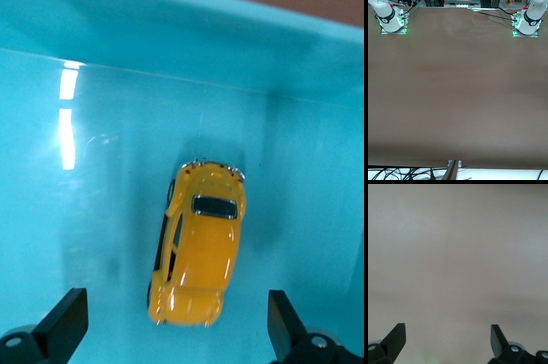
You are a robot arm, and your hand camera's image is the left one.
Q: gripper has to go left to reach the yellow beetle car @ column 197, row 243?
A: No.
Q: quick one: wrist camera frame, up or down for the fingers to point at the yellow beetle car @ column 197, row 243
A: Up.
